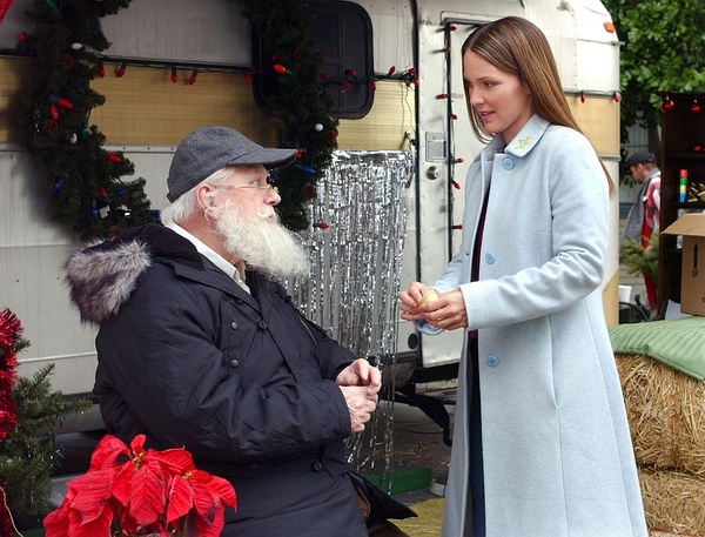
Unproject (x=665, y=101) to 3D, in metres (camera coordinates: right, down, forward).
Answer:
(2.50, -1.33, 8.68)

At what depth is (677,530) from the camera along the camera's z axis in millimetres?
4664

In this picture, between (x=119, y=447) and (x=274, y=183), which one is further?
(x=274, y=183)

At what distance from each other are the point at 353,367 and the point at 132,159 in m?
2.21

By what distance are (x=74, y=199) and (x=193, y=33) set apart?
1048 mm

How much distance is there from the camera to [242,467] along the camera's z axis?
280 centimetres

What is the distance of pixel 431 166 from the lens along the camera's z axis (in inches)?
238

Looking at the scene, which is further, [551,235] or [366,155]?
[366,155]

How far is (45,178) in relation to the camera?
15.0ft

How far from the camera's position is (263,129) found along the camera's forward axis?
5.36 metres

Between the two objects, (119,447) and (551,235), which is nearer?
(119,447)

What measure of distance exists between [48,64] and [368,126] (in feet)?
6.19

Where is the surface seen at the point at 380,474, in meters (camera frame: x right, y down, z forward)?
(0.15, 1.13, 5.96)

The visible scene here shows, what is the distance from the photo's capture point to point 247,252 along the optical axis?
301 centimetres

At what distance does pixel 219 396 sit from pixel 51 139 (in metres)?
2.16

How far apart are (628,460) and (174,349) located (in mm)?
1338

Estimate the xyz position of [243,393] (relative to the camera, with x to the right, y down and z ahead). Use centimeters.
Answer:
(-28, 32, 275)

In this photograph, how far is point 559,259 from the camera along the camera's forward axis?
9.64 ft

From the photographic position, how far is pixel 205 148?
120 inches

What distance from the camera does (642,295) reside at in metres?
14.2

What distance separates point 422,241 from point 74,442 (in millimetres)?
2138

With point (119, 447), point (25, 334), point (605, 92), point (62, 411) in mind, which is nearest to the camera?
point (119, 447)

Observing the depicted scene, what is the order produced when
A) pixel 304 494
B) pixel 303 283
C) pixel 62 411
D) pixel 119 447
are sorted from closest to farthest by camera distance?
pixel 119 447, pixel 304 494, pixel 62 411, pixel 303 283
